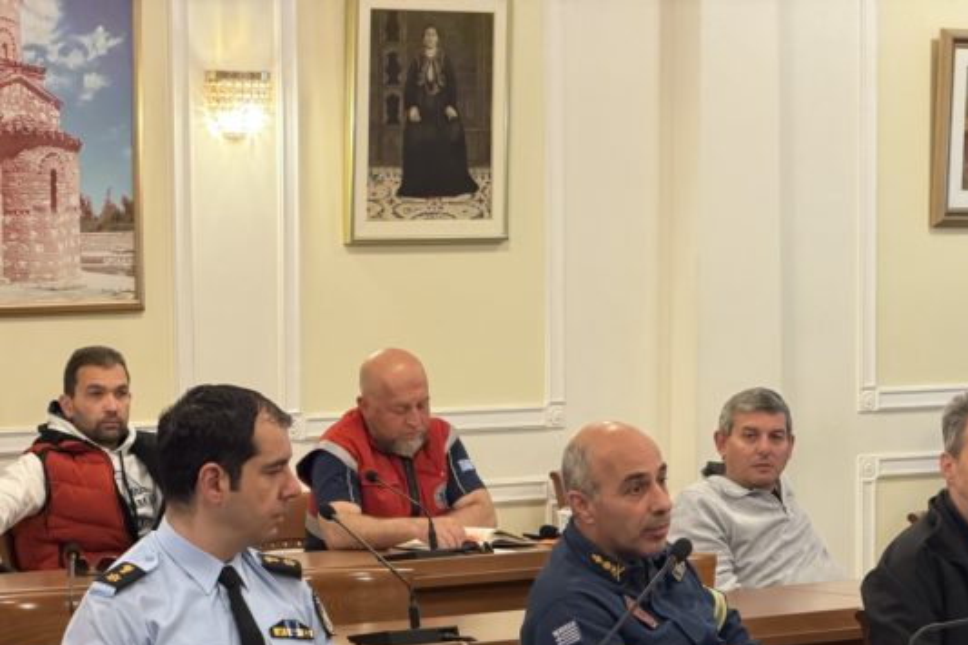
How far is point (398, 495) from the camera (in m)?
8.492
